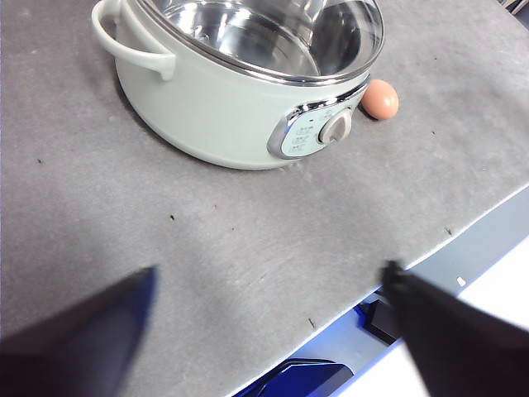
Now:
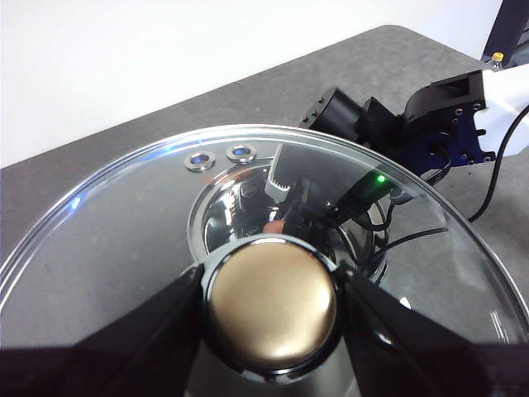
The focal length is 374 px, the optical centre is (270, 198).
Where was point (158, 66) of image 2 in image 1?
out of view
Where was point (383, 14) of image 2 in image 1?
out of view
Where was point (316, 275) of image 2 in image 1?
moved
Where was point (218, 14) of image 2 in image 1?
out of view
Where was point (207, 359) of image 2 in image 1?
moved
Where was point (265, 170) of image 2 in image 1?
out of view
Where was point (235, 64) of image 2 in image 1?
out of view
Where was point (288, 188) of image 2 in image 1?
out of view
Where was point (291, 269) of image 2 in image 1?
out of view
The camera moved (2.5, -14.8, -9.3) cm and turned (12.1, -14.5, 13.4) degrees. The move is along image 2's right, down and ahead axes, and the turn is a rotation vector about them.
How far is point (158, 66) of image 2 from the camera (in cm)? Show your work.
Match in image 1: out of view, so can't triangulate
Estimated depth ≈ 76.5 cm
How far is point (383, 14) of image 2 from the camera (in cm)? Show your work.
Match in image 1: out of view, so can't triangulate
Estimated depth ≈ 101.7 cm
